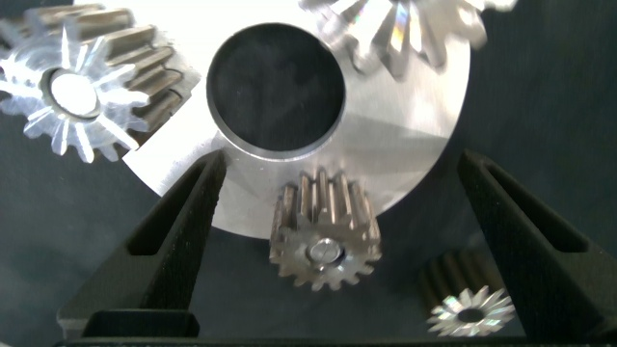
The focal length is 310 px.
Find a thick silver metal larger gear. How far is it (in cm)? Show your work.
Location: (324, 241)
Edge pixels: (325, 172), (325, 283)
Span in pixels = 283 - 172 = 111 px
Physical span ≈ 4.4 cm
Depth = focal length * physical span / span in pixels = 310 * 4.4 / 111 = 12.3 cm
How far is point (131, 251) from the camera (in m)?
0.079
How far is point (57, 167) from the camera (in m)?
0.130
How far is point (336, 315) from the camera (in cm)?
18.6
